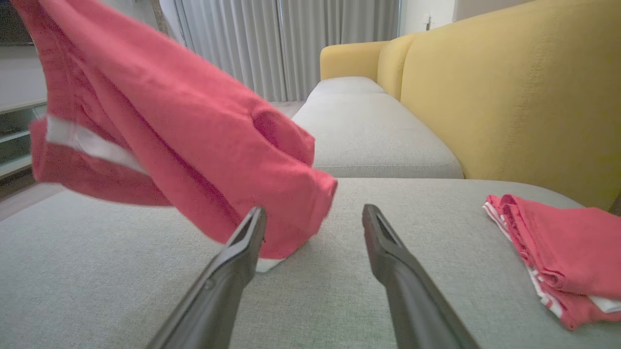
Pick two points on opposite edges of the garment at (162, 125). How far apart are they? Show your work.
Physical size: about 15.6 cm
Opposite edges: (133, 204), (191, 52)
Size in pixels = sqrt((191 - 133)^2 + (204 - 52)^2) = 163 px
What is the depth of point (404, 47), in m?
1.43
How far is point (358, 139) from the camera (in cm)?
68.3
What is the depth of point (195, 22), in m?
3.30
